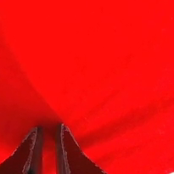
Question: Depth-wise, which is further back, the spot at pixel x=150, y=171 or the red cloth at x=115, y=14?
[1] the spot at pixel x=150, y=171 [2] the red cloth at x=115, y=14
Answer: [1] the spot at pixel x=150, y=171

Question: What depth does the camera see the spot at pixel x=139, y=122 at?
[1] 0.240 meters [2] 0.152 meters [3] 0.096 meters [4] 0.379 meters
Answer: [2] 0.152 meters

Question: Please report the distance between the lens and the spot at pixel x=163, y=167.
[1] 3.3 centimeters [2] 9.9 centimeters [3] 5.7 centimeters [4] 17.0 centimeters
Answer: [4] 17.0 centimeters

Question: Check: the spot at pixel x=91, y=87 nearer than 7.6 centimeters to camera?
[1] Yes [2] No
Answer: [2] No

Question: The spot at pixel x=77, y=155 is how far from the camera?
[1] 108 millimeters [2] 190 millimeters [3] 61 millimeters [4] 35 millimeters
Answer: [1] 108 millimeters

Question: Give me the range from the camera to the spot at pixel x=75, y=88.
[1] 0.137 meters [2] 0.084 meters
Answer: [1] 0.137 meters

